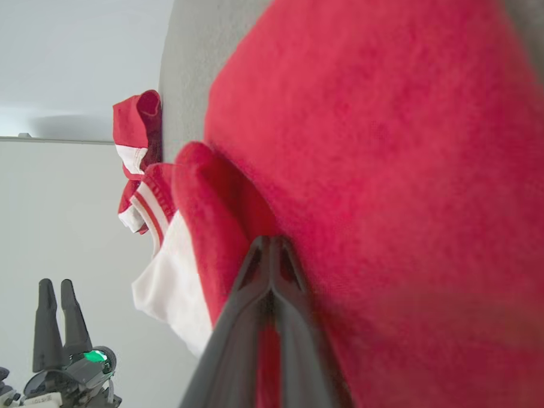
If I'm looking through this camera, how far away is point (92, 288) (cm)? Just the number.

87

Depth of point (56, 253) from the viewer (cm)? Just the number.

87

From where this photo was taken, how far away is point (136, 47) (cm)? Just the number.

77

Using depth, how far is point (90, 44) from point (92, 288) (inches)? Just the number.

27

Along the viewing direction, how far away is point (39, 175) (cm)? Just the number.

86

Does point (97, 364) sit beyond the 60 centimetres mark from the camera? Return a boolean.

false

